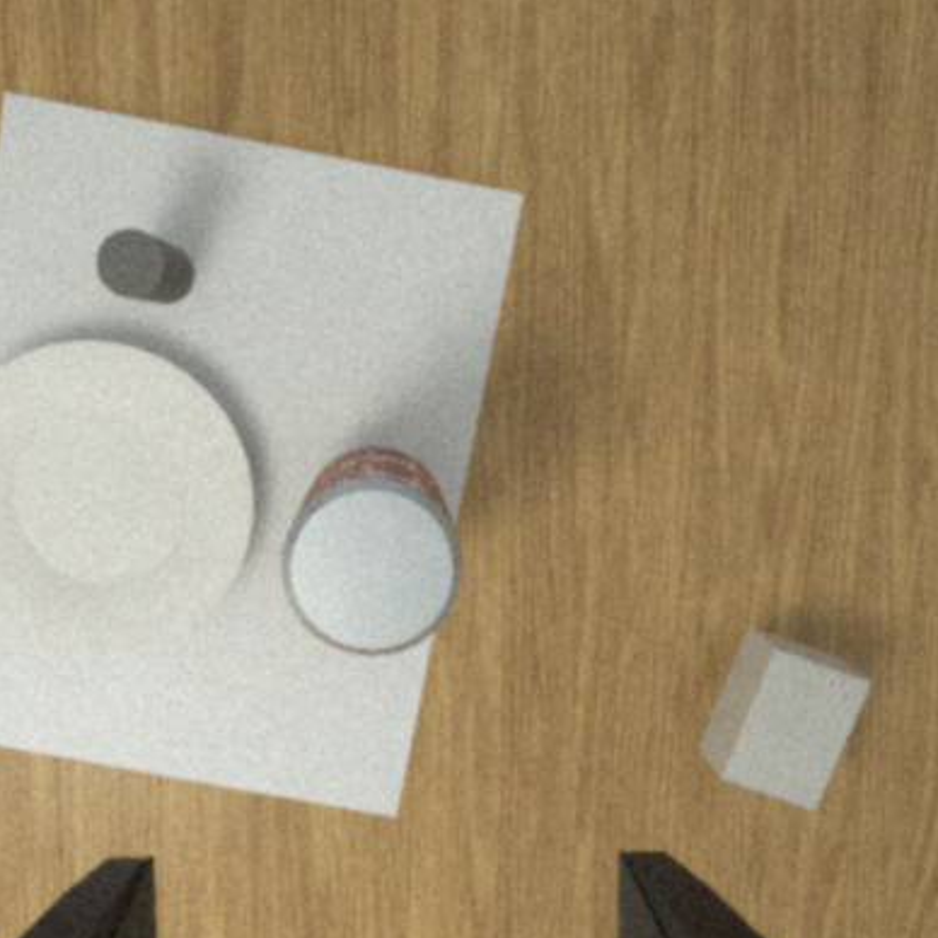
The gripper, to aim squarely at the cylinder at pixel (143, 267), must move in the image up.
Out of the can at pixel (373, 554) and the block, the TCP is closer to the can.
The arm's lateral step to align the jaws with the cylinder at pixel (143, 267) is nine centimetres left.
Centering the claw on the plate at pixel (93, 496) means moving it fourteen centimetres left and one centimetre up.
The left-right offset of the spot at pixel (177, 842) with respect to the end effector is ten centimetres left.
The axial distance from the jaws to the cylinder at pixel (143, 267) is twenty-nine centimetres.
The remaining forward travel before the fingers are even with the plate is thirty-six centimetres.
